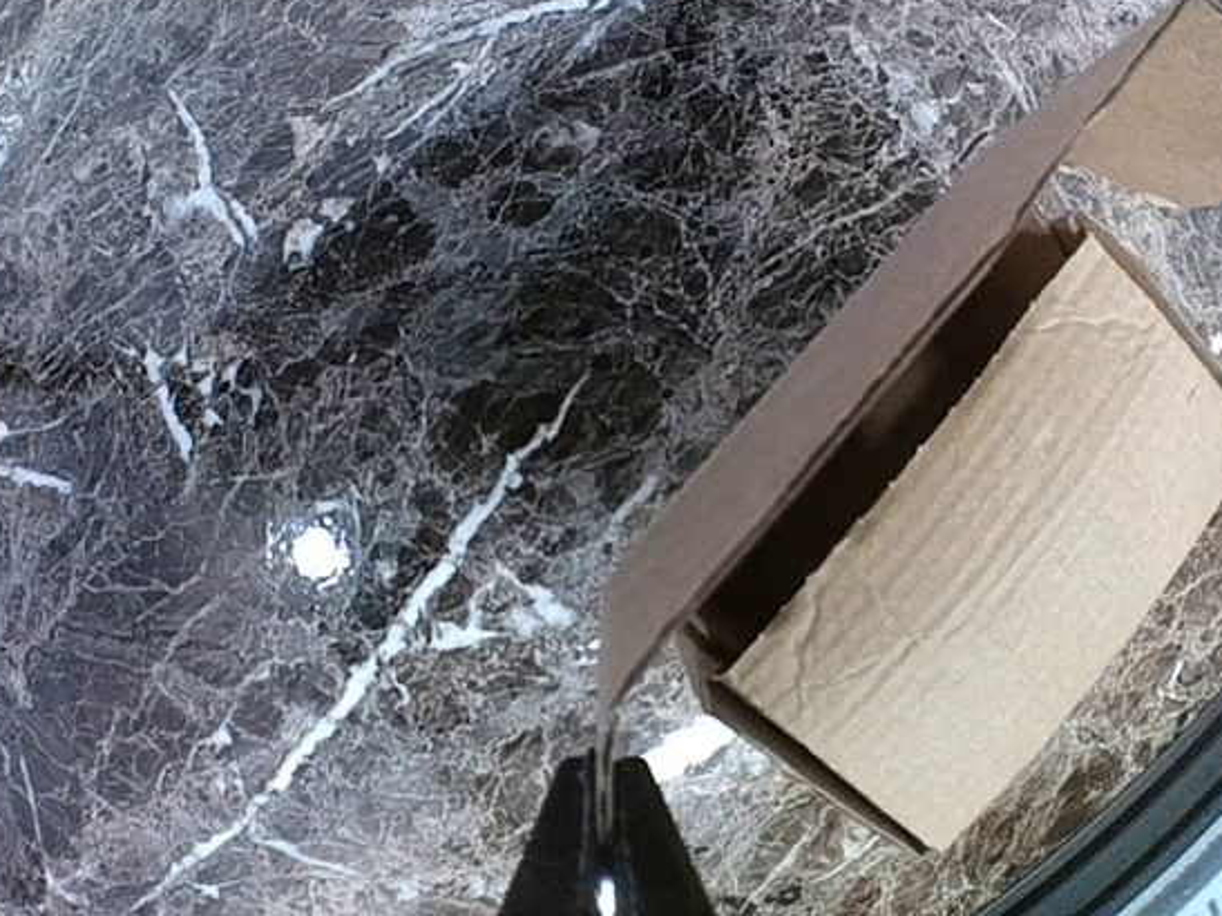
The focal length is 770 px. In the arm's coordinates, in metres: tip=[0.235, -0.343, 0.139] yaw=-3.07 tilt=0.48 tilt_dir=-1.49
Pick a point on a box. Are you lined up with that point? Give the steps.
Box: at (867, 597)
Where the gripper would land: (610, 595)
Gap right in the image ≈ 0.043 m
Gap up in the image ≈ 0.020 m
Image right, in the arm's axes = (cos(yaw), sin(yaw)) = (cos(-3.07), sin(-3.07)) = (-0.997, -0.072)
Image up, in the arm's axes = (-sin(yaw), cos(yaw)) = (0.072, -0.997)
Move = gap right × image right + gap up × image up = 0.043 × (-0.997, -0.072) + 0.020 × (0.072, -0.997) = (-0.041, -0.023) m
Target = tip + move = (0.235, -0.343) + (-0.041, -0.023) = (0.194, -0.366) m
Length of the move = √((-0.041)² + (-0.023)²) = 0.047 m
Lined up (within 0.02 m)? 0.047 ≥ 0.02, so no
